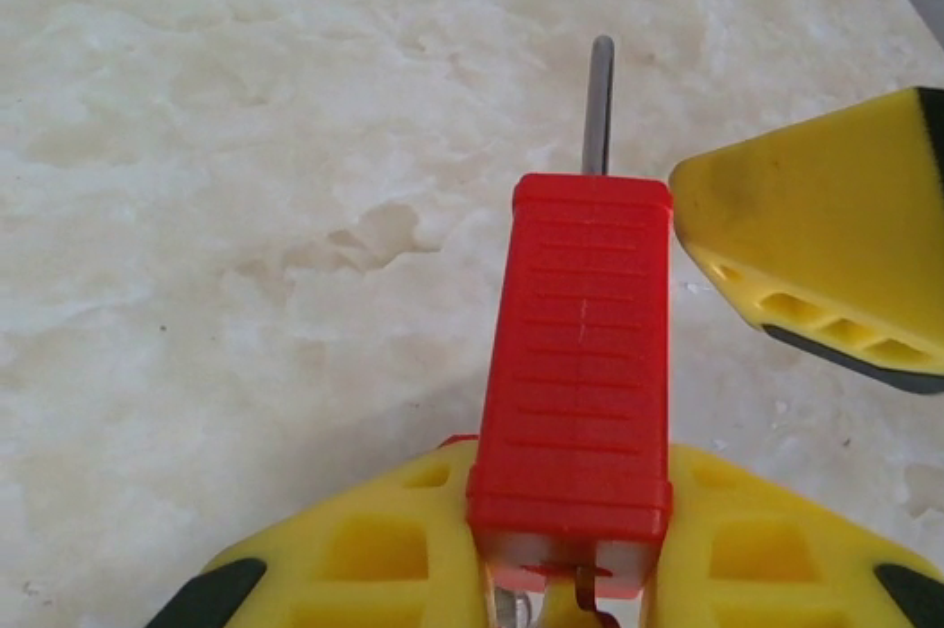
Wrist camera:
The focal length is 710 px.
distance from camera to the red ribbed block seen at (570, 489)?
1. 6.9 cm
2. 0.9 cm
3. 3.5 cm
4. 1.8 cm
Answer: 1
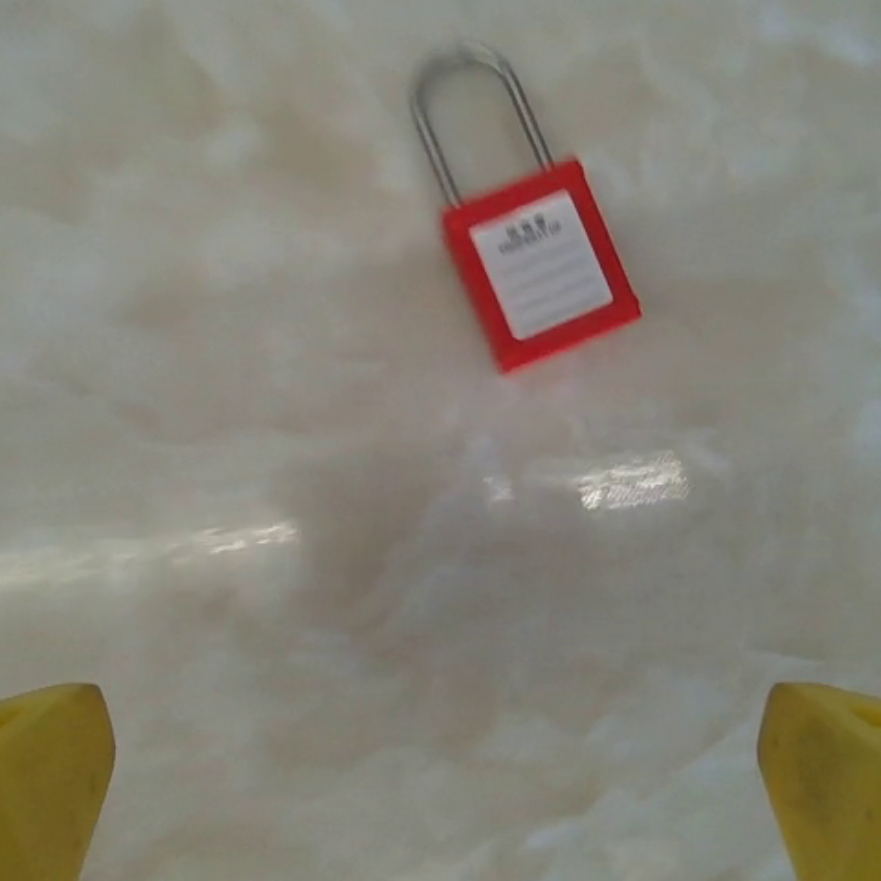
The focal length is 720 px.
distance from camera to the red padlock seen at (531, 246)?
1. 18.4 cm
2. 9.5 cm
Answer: 1
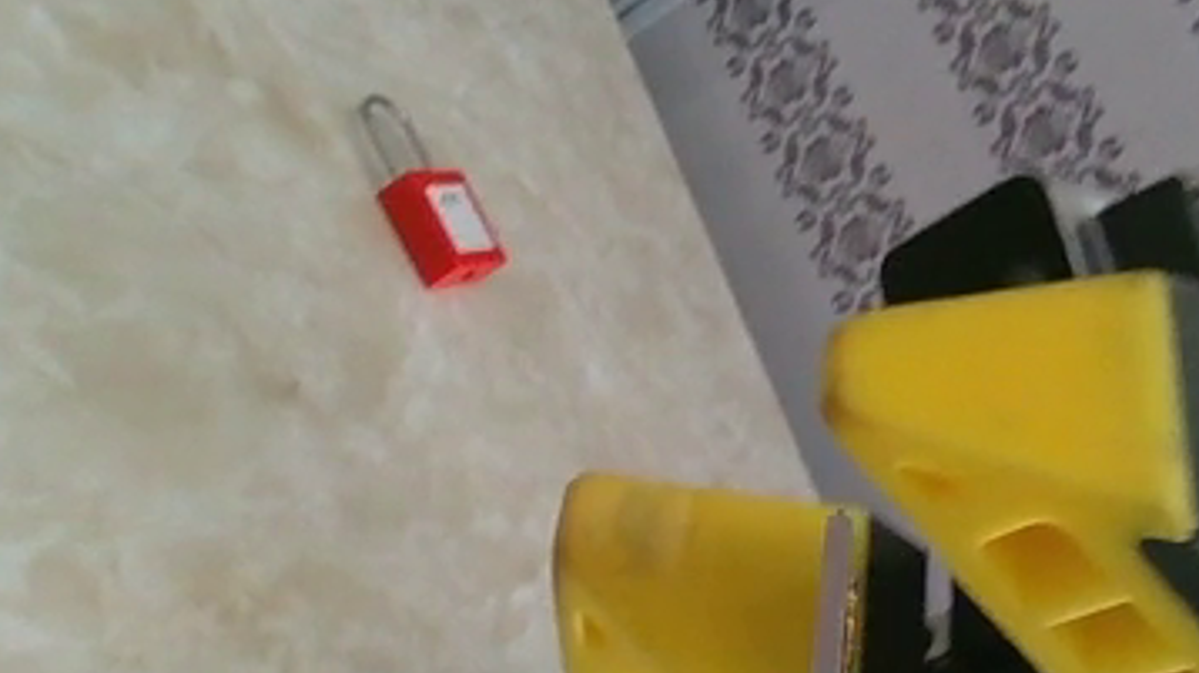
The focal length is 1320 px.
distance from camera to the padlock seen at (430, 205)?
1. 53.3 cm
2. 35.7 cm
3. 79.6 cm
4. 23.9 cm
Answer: 1
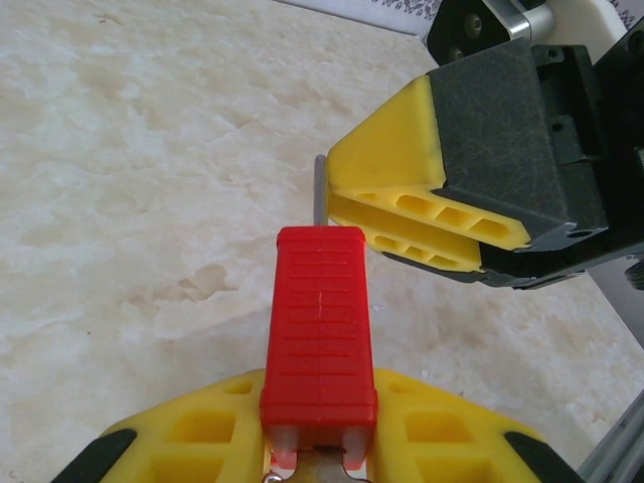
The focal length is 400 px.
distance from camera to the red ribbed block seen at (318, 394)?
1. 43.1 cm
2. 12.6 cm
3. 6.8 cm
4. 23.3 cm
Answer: 3
